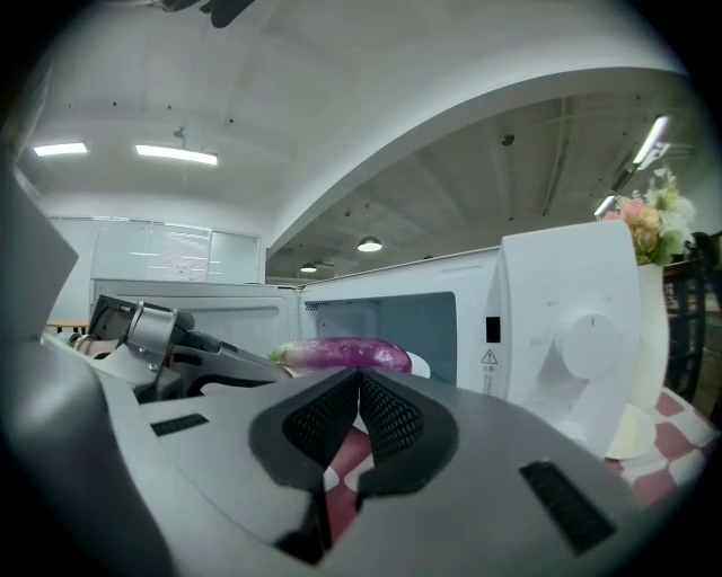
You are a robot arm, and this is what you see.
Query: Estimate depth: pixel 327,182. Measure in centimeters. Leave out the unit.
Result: 167.1
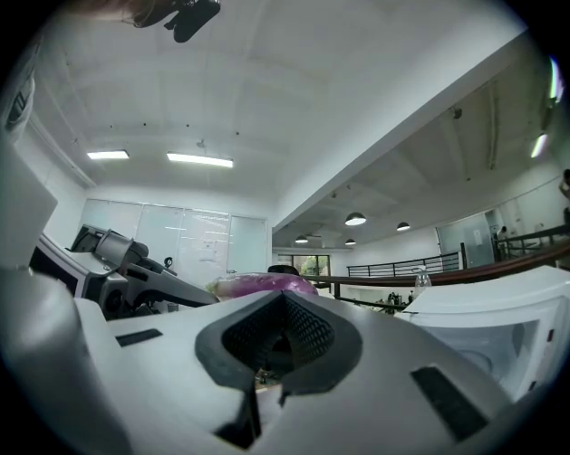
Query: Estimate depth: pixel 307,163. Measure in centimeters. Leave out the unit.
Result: 221.9
